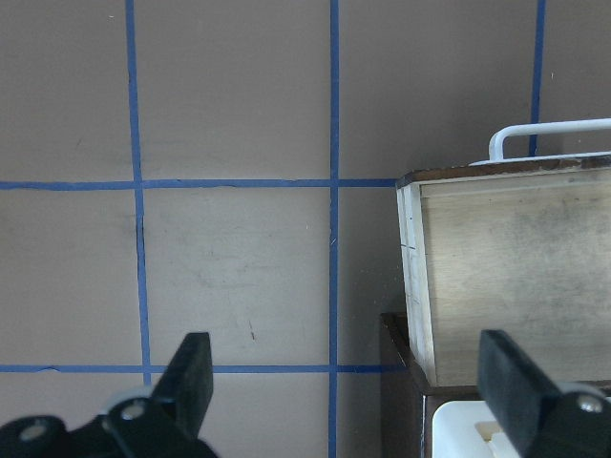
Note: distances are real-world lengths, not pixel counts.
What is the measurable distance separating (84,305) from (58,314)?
0.115 ft

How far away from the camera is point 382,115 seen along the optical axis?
20.94 inches

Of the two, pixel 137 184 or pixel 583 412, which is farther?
pixel 137 184

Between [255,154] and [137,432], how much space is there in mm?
466

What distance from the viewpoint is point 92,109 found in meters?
0.530

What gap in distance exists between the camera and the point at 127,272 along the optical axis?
553 mm

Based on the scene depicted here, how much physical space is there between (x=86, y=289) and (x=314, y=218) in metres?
0.298

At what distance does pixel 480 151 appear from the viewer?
0.537m

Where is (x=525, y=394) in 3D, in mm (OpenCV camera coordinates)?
(52, 41, 110)

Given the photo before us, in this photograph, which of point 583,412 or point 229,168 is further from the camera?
point 229,168

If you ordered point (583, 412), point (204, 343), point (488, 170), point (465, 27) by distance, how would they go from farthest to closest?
point (465, 27), point (488, 170), point (204, 343), point (583, 412)

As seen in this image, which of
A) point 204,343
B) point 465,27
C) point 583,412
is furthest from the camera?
point 465,27

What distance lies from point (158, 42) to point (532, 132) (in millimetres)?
417

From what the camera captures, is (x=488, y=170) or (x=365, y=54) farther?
(x=365, y=54)

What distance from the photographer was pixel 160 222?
1.792 ft

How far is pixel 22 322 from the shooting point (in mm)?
561

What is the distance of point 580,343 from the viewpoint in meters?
0.432

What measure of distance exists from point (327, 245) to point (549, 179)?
0.255m

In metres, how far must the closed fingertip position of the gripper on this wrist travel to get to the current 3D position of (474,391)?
0.245

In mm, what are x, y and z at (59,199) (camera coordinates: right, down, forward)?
(-309, -34, 543)

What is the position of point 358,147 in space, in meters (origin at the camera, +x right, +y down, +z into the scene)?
(0.054, -0.097, 0.536)

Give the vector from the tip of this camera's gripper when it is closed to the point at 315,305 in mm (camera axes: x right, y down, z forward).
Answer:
(-9, 59, 399)

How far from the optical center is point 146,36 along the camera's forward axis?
0.521 metres

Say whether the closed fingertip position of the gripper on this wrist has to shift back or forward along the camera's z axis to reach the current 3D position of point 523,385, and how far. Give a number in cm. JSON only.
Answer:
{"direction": "back", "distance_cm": 4.9}

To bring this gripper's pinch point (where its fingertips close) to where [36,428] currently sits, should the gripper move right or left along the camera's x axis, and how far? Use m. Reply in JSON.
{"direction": "left", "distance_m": 0.069}

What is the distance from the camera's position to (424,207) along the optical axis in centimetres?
43.3

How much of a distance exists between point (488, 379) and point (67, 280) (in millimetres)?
552
